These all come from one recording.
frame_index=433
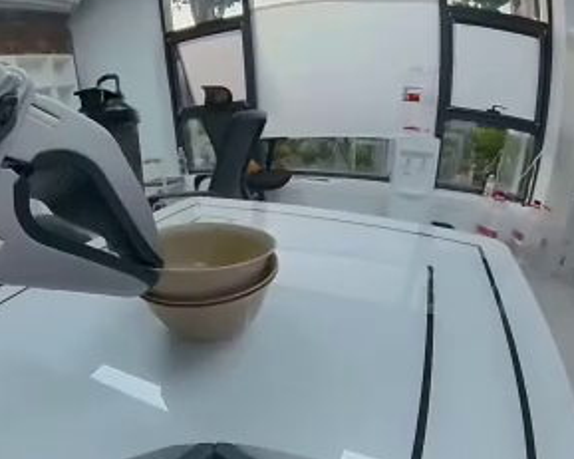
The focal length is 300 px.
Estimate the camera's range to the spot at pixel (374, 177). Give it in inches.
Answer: Roughly 117.5 inches.
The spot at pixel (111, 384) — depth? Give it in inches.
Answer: Roughly 6.5 inches.
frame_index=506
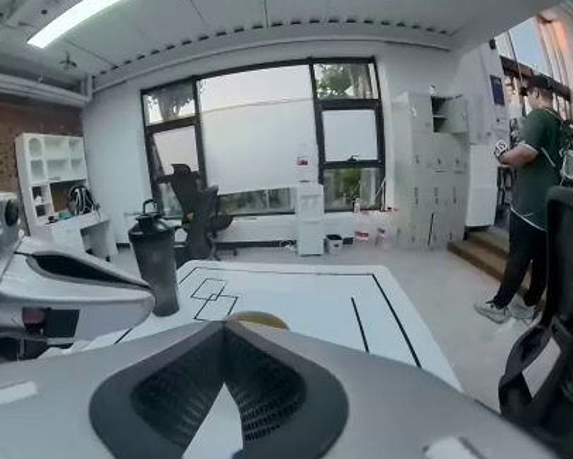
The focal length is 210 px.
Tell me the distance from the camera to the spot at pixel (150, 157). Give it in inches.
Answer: Roughly 106.9 inches.
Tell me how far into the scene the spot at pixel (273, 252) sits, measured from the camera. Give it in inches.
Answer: Roughly 109.0 inches.
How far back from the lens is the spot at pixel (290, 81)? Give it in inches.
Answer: Roughly 103.3 inches.
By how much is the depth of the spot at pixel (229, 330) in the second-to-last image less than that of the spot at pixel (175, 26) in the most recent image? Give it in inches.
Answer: 55.4 inches.
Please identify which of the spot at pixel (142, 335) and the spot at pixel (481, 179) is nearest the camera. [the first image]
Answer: The spot at pixel (142, 335).
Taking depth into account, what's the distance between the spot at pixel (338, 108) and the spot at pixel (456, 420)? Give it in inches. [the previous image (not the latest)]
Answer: Roughly 115.7 inches.
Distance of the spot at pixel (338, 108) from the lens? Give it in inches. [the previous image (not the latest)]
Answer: Roughly 110.5 inches.
